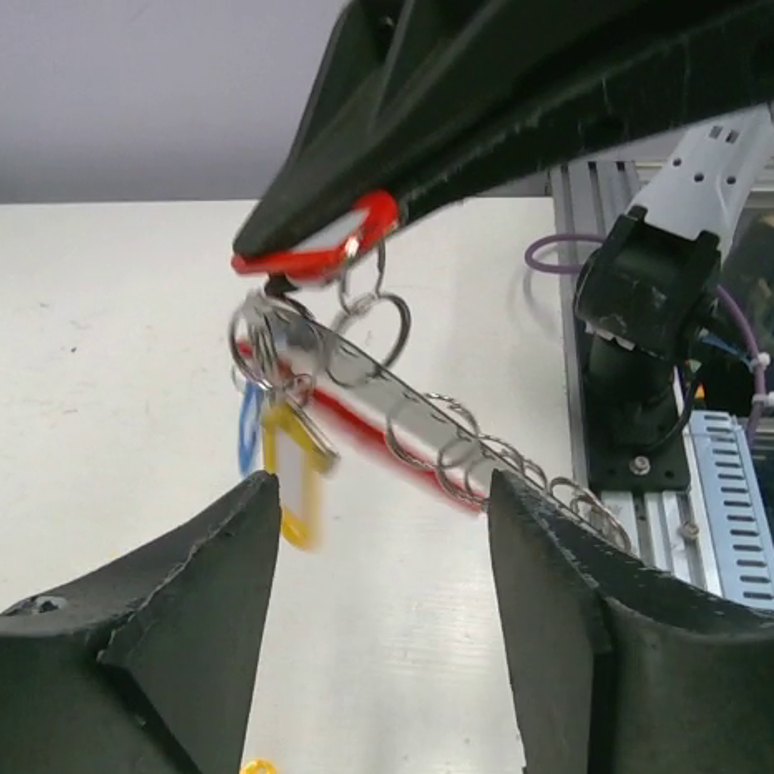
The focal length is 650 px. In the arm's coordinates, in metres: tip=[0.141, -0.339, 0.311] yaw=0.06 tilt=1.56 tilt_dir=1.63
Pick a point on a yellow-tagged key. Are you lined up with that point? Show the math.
Yellow-tagged key: at (298, 452)
Going straight down, the gripper lands at: (438, 753)
Error right in the picture ≈ -0.023 m
Error up in the picture ≈ 0.015 m
Picture right, in the arm's axes = (cos(yaw), sin(yaw)) = (cos(0.06), sin(0.06)) = (0.998, 0.060)
Picture up, in the arm's axes = (-sin(yaw), cos(yaw)) = (-0.060, 0.998)
Move = error right · picture right + error up · picture up = -0.023 · (0.998, 0.060) + 0.015 · (-0.060, 0.998) = (-0.024, 0.014) m
New position = tip + move = (0.141, -0.339) + (-0.024, 0.014) = (0.117, -0.325) m
Distance to move = √((-0.024)² + 0.014²) = 0.028 m
Lined up (within 0.02 m)? 0.028 ≥ 0.02, so no
